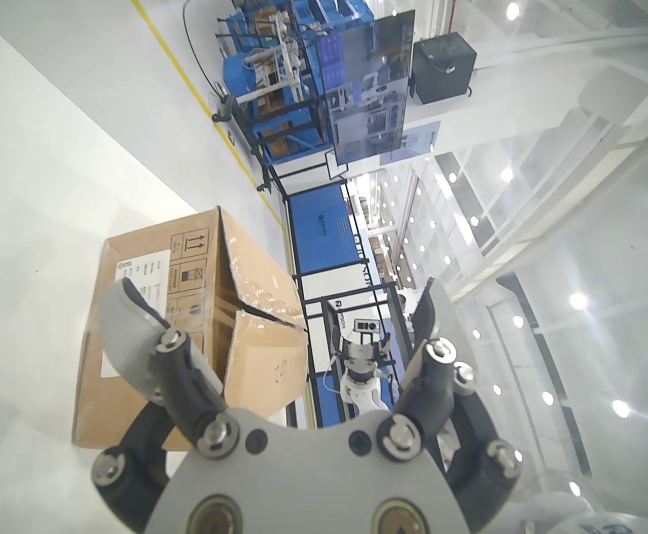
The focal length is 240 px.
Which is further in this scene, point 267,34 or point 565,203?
point 565,203

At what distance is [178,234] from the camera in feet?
0.832

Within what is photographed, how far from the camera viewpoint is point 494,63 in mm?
3150

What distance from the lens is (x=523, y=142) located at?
3.746m

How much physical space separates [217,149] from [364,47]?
1520 millimetres

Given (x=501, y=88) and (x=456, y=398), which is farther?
(x=501, y=88)

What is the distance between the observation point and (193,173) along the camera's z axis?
1.666 meters

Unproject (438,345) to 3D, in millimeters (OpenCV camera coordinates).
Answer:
(43, 25, 79)

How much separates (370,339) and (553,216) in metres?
5.031

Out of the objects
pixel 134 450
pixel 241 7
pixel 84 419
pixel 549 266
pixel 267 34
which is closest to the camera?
pixel 134 450

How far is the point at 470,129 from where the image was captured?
3370 mm

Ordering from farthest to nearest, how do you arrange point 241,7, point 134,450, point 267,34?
point 241,7, point 267,34, point 134,450

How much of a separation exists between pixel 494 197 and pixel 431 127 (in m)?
2.116

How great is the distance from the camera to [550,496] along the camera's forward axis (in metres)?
3.696

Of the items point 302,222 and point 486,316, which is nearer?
point 302,222

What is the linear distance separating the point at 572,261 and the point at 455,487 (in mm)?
5449

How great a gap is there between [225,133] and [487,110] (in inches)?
135.44

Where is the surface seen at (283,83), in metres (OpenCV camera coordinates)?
(-0.279, -2.011, 2.522)

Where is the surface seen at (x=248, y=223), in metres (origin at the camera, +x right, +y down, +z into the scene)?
(-0.622, -0.481, 2.451)

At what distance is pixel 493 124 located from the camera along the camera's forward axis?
10.838 feet

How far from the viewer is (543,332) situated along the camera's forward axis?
159.73 inches

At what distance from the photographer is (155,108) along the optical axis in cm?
140.2

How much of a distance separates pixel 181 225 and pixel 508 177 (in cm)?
556.5
